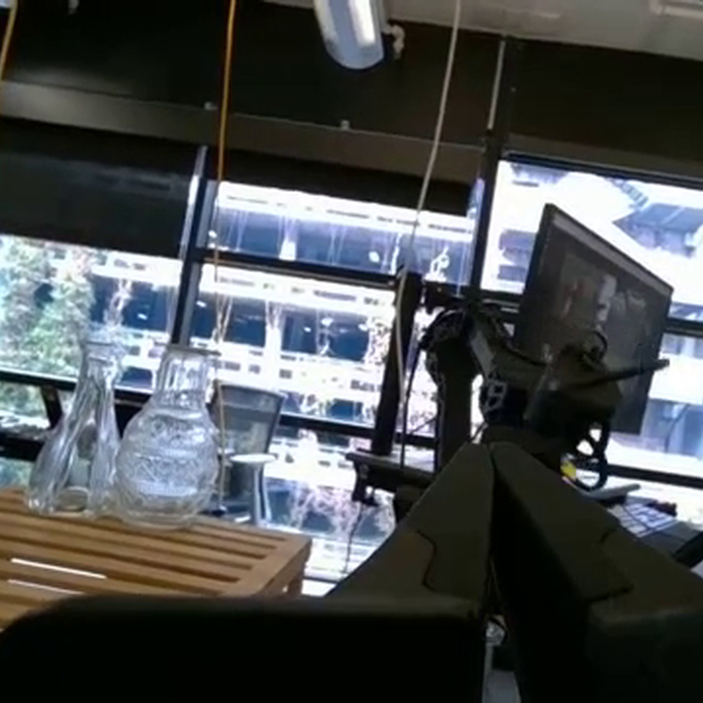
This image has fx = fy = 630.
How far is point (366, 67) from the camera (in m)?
3.256
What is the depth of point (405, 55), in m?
3.295
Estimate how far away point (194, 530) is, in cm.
47.0
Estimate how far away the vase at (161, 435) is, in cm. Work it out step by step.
Real size ~ 6.3 cm
Opposite edges: (126, 433), (215, 440)
Size in the image = sqrt((215 - 126)**2 + (440 - 433)**2) = 89 px
Distance from the camera = focal length * real size / size in the image = 630 * 6.3 / 89 = 44.6 cm
